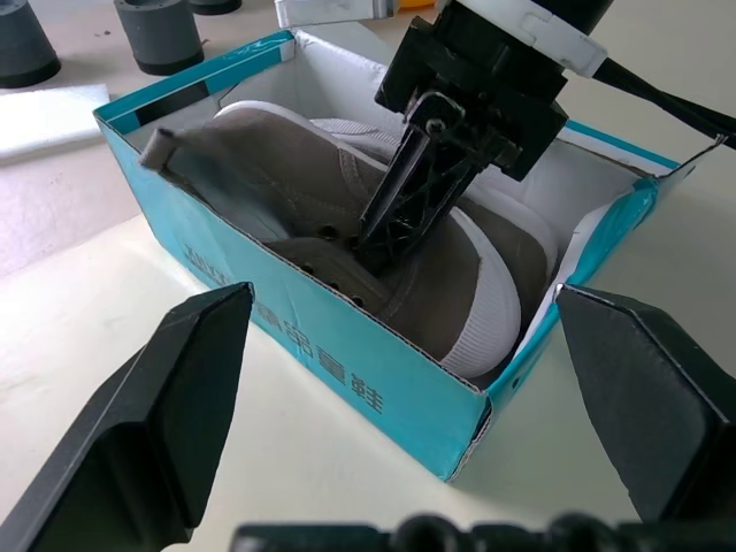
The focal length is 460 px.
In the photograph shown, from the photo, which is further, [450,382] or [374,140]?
[374,140]

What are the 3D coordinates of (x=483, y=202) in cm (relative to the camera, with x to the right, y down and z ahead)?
(5.0, -3.3, 19.6)

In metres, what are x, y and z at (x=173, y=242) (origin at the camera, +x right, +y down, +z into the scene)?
(-0.083, -0.015, 0.193)

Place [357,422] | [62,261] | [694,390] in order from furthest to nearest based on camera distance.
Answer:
[62,261], [357,422], [694,390]

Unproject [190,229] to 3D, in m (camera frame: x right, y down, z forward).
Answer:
(-0.065, -0.018, 0.165)

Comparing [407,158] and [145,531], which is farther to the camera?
[407,158]

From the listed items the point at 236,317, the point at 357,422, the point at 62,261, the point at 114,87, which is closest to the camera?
the point at 236,317

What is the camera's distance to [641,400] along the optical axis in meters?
0.071

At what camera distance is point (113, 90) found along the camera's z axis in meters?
0.306

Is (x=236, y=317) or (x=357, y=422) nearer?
(x=236, y=317)

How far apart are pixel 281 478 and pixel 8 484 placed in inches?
3.50

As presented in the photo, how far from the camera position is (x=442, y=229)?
17.3 cm

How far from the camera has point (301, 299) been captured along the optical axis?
13.4 centimetres

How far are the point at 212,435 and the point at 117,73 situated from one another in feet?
1.109

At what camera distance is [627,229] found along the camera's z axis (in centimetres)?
15.1

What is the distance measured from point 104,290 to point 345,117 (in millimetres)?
140

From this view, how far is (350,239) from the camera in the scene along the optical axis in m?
0.176

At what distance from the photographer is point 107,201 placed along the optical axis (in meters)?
0.232

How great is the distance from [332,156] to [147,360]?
130 millimetres

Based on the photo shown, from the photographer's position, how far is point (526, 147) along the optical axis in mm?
134

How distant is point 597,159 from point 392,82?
0.087 m

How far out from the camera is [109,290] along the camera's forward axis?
197 millimetres

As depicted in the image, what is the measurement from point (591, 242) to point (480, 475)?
89 millimetres
